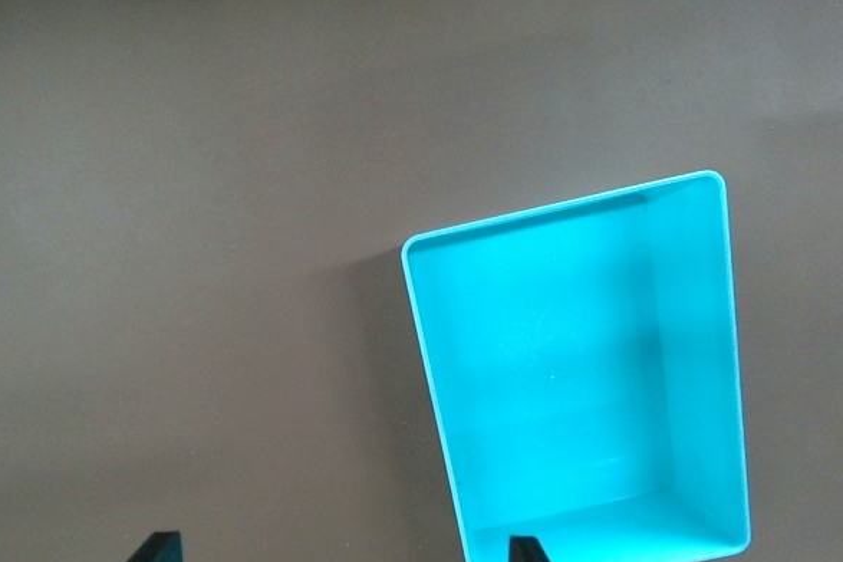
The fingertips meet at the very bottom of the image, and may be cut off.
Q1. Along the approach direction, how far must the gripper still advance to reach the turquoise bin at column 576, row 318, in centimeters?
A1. 36.2cm or so.

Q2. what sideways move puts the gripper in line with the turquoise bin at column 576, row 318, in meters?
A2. About 0.192m right.

